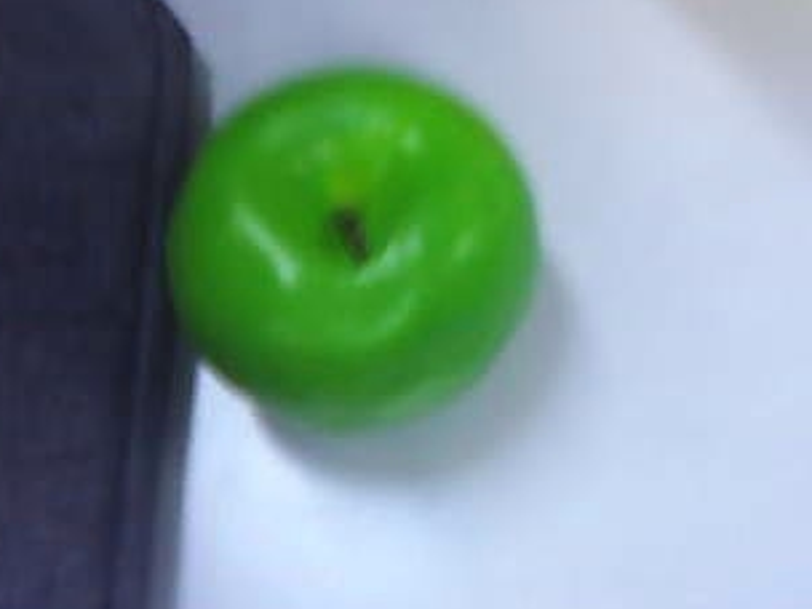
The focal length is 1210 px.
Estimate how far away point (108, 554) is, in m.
0.26
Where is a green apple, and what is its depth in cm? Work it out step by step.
Position in the image: (353, 247)
Opposite edges: (193, 166), (513, 327)
Size in pixels = sqrt((513 - 193)**2 + (327 - 166)**2) = 358 px
Real size ~ 7.5 cm
Distance = focal length * real size / size in pixels = 1210 * 7.5 / 358 = 25.3 cm
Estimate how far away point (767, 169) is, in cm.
33.0
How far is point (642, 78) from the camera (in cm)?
34.0
